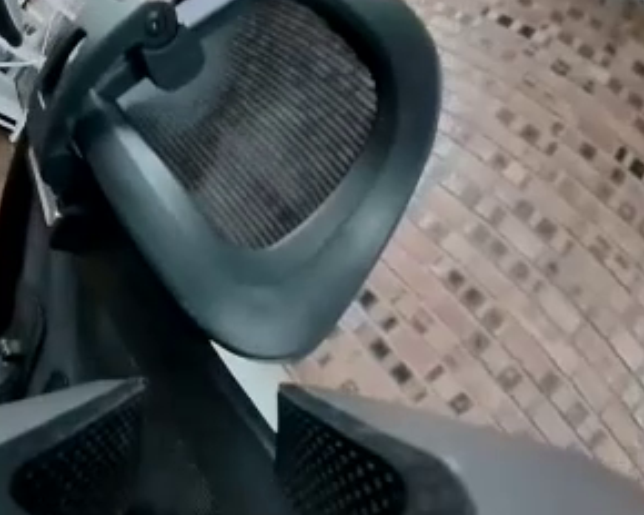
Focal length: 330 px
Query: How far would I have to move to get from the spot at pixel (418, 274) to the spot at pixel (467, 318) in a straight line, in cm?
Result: About 15.6 centimeters
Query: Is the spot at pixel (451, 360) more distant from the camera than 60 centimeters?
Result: Yep
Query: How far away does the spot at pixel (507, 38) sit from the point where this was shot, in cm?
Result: About 88.4 centimeters
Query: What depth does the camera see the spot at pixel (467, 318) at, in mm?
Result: About 817 millimeters
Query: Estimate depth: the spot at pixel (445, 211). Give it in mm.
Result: About 867 millimeters
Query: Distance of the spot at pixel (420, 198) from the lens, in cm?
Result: About 89.1 centimeters
